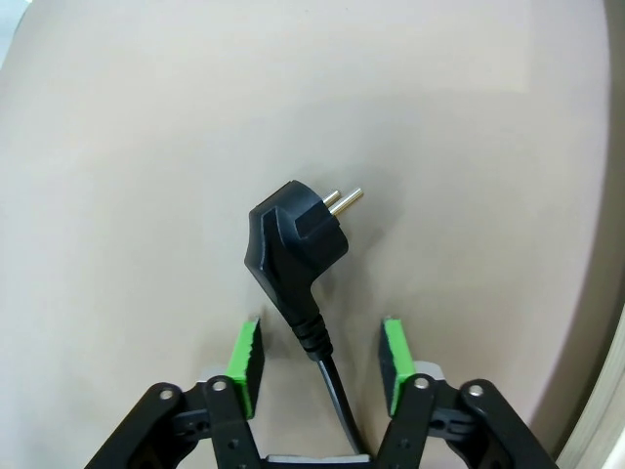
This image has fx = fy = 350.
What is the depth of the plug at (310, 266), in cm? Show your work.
True span ≈ 3.6 cm
Edge pixels: (268, 296), (347, 241)
Apparent span = √((347 - 268)² + (296 - 241)²) = 96 px
Distance from the camera = focal length · true span / apparent span = 350 · 3.6 / 96 = 13.1 cm
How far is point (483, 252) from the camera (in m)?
0.152
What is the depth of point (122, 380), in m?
0.170
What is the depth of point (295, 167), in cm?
15.7
